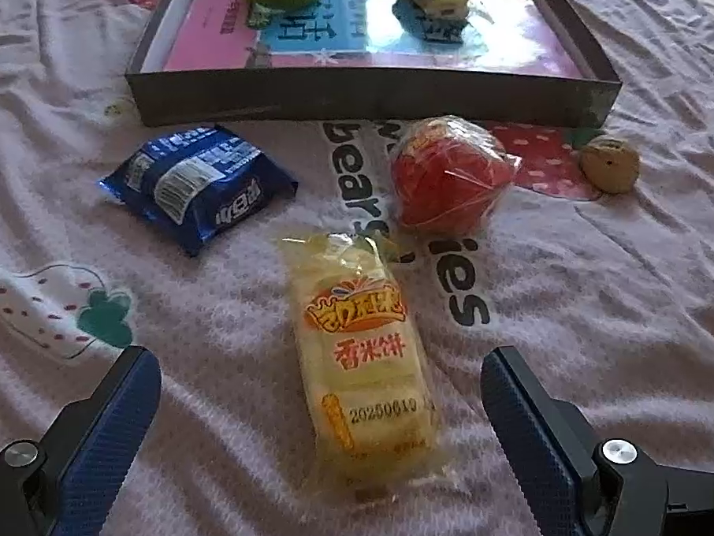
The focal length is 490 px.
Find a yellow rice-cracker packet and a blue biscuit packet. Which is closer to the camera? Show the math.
Yellow rice-cracker packet: pixel (363, 368), depth ≈ 14.9 cm
Blue biscuit packet: pixel (198, 186), depth ≈ 21.0 cm
Depths: 14.9 < 21.0
Closer to the camera: yellow rice-cracker packet
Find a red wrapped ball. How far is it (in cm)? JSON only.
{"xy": [451, 174], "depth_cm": 18.4}
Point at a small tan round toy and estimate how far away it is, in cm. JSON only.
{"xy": [608, 165], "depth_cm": 23.4}
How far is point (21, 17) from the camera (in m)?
0.359
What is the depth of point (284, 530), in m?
0.134
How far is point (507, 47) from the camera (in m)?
0.322
